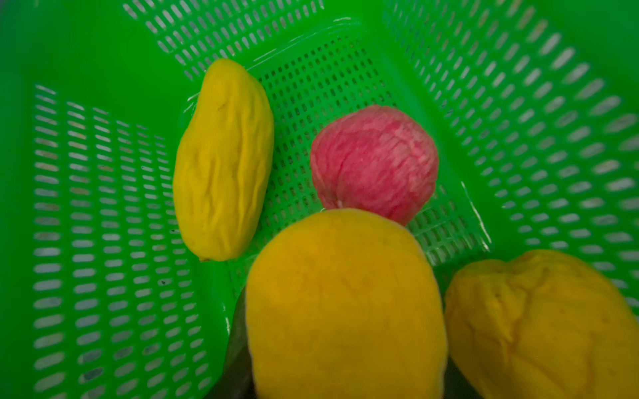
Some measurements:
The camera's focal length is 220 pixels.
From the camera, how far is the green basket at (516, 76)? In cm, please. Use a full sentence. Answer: Seen from the camera, the green basket at (516, 76) lies at a depth of 11 centimetres.
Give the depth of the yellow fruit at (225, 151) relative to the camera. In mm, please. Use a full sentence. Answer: The yellow fruit at (225, 151) appears at a camera distance of 132 millimetres.
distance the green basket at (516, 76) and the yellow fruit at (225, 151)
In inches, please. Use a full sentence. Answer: Measured in 3D, the distance from the green basket at (516, 76) to the yellow fruit at (225, 151) is 6 inches.
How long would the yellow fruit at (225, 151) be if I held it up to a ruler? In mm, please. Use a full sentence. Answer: Based on the photo, the length of the yellow fruit at (225, 151) is estimated at 118 millimetres.
